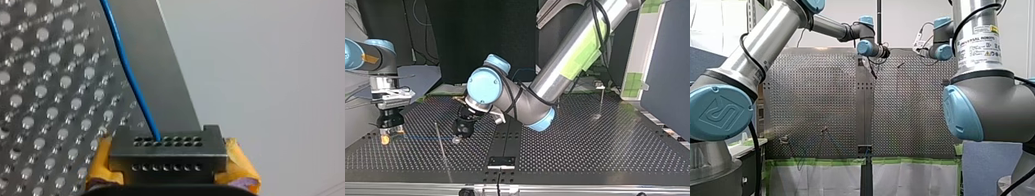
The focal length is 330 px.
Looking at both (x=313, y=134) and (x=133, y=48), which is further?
(x=313, y=134)

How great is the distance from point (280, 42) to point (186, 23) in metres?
0.096

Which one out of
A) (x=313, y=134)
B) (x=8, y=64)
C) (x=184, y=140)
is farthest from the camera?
(x=313, y=134)

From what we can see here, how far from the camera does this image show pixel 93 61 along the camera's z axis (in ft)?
0.860

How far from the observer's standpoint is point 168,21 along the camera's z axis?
0.276 meters

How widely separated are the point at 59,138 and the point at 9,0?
111 mm

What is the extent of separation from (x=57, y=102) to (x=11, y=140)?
0.048 metres

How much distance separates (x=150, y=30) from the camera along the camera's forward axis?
268 mm

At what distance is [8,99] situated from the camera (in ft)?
0.829

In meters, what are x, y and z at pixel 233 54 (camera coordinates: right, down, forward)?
(0.055, -0.039, 0.302)

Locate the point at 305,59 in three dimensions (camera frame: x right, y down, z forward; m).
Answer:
(0.129, -0.037, 0.328)

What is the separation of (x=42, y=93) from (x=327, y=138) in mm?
292

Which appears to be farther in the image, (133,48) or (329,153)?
(329,153)

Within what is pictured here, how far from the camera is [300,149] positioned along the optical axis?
35.3 cm

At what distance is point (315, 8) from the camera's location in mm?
320

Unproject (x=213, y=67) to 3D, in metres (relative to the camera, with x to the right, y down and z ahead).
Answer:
(0.037, -0.027, 0.299)

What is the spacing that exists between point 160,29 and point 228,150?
165 mm

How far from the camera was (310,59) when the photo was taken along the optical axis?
1.085ft

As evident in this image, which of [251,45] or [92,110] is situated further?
[251,45]

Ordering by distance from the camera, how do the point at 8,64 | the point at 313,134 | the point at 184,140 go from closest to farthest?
the point at 184,140 < the point at 8,64 < the point at 313,134

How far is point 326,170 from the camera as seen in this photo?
1.218 feet

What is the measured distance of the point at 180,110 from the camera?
293 mm

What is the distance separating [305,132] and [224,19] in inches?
5.94
